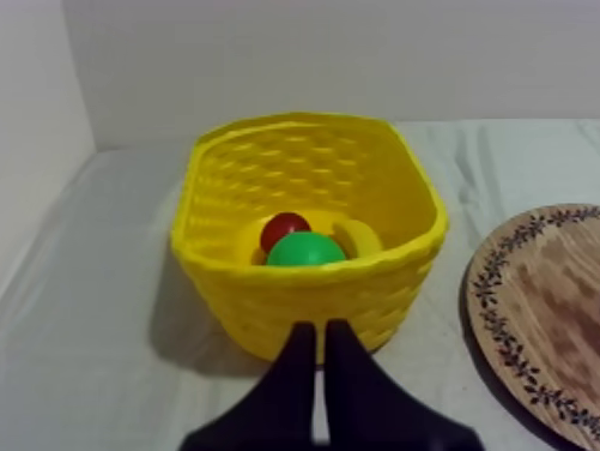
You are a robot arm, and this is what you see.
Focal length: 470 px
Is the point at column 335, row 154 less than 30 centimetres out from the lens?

no

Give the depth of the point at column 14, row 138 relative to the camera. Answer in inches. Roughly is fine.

19 inches

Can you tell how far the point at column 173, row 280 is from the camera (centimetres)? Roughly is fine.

43 centimetres

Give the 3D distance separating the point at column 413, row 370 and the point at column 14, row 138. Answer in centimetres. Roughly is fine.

50 centimetres

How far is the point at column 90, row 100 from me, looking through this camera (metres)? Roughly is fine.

0.67 metres

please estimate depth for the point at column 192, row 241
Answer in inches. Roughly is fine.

13 inches

